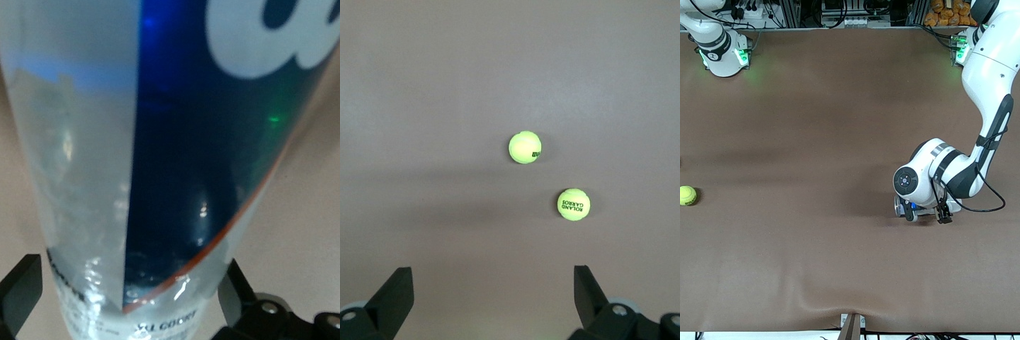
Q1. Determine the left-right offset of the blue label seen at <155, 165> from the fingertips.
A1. Roughly 0.012 meters right.

